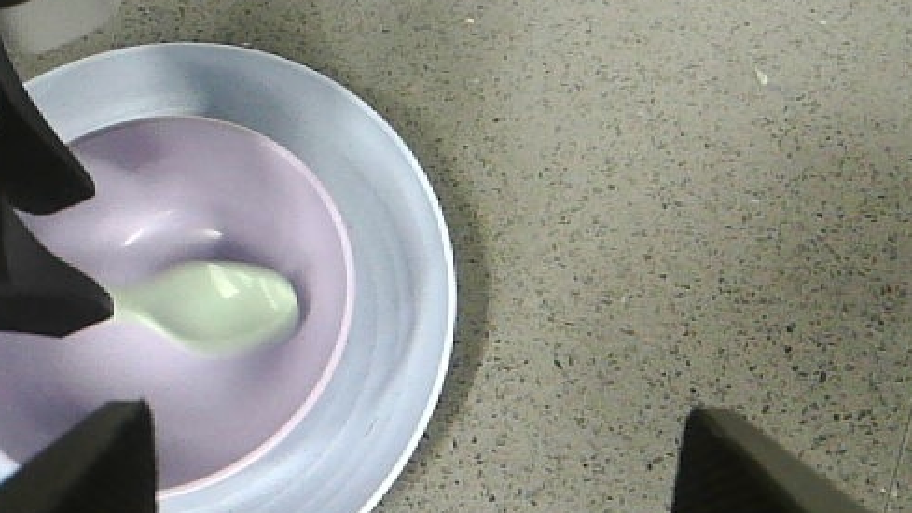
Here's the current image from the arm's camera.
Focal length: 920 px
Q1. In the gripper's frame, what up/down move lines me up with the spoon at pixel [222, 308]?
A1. 74 millimetres down.

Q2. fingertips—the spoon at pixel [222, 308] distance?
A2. 227 millimetres.

